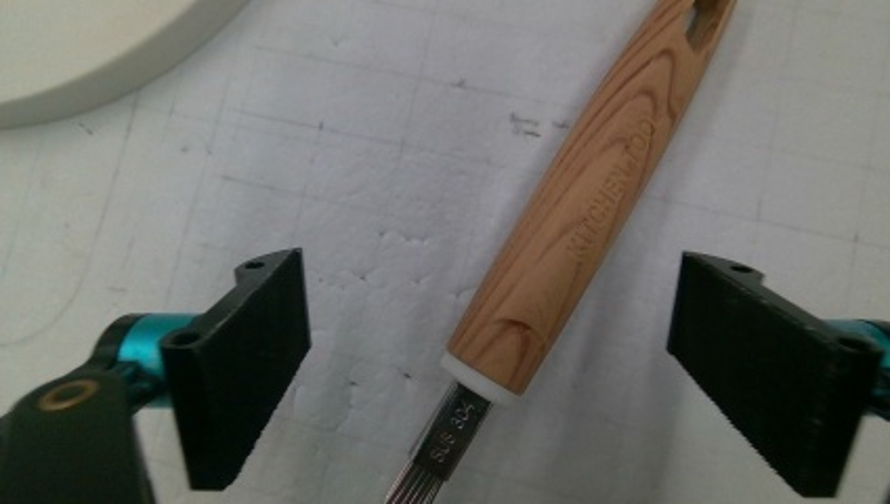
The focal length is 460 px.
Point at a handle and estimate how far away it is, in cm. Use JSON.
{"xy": [548, 261], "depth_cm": 9.8}
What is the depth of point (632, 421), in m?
0.115
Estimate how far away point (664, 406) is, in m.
0.114
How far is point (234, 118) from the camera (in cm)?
12.9
